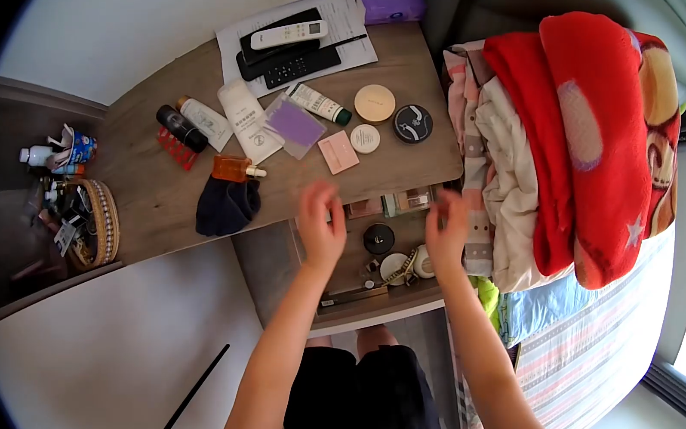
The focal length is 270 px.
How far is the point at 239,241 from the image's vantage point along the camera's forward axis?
4.269 feet

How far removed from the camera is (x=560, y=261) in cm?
32.6

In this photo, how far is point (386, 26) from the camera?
0.439 meters

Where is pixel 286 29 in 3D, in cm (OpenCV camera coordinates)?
(-11.4, -34.9, 40.4)

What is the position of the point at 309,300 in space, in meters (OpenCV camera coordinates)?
(-0.051, 0.127, 0.379)

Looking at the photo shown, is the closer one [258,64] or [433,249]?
[433,249]

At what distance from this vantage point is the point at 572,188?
28.2 centimetres

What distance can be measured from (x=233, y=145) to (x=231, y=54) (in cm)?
20.3

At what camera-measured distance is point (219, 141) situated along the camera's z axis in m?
0.466

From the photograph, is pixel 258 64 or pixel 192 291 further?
pixel 192 291

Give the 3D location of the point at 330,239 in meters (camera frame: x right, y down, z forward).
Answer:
(-0.018, 0.037, 0.387)

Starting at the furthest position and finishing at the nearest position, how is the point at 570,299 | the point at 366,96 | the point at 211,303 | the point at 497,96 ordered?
the point at 211,303 → the point at 570,299 → the point at 366,96 → the point at 497,96

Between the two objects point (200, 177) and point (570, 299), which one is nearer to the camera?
point (200, 177)

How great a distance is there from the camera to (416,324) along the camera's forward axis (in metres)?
1.277

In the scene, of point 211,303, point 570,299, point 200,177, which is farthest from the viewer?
point 211,303

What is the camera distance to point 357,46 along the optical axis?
440mm

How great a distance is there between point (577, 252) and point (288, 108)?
1.833 feet

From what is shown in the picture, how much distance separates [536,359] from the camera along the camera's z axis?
739 mm

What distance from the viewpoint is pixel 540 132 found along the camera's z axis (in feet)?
0.887

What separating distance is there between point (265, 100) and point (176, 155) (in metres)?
0.221

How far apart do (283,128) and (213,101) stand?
0.176 m

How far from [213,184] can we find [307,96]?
0.235 m

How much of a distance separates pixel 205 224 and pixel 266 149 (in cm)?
18.3
